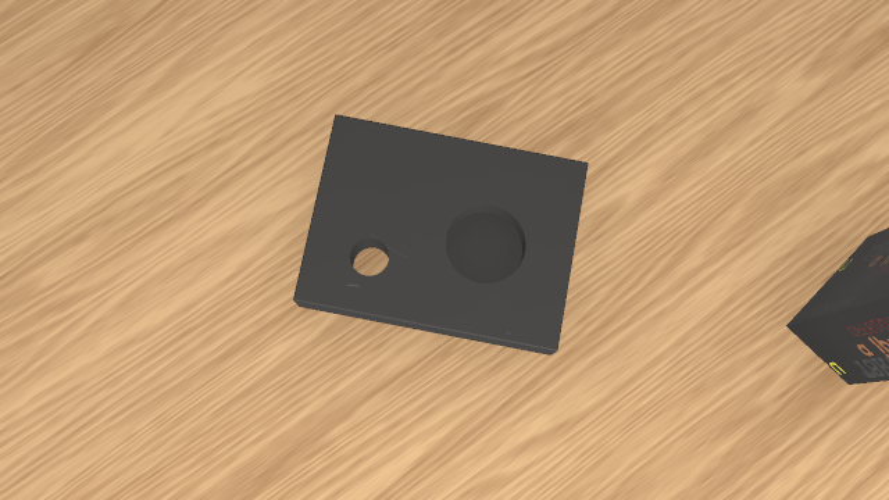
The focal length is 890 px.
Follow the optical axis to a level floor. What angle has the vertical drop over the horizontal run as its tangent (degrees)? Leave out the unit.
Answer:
78
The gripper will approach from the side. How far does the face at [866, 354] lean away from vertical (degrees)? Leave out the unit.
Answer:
0
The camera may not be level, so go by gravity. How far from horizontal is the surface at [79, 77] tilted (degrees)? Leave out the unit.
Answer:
0
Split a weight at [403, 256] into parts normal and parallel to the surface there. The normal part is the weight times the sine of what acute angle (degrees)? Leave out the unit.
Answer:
90
